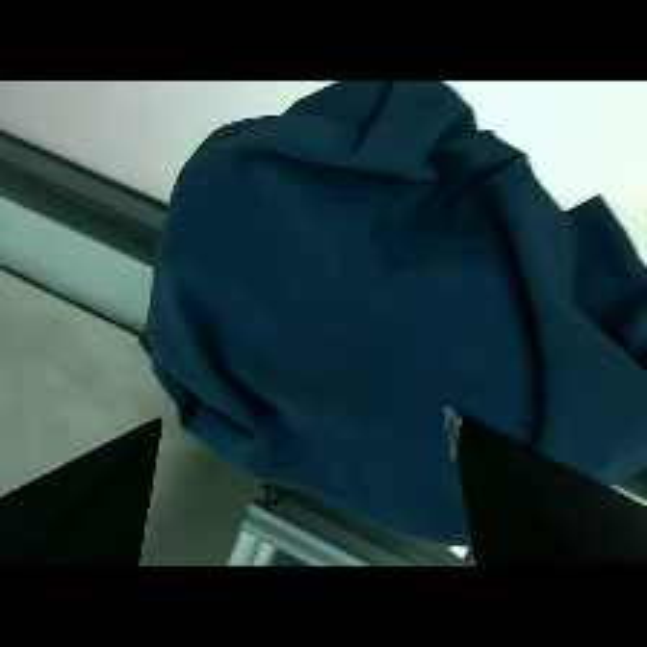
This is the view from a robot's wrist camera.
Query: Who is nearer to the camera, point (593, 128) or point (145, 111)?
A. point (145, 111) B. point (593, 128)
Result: B
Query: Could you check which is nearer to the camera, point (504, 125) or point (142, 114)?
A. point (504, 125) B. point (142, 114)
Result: A
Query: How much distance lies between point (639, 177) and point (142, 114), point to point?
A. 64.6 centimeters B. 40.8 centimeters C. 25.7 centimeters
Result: C
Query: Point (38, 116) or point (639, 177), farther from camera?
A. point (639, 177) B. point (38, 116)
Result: B
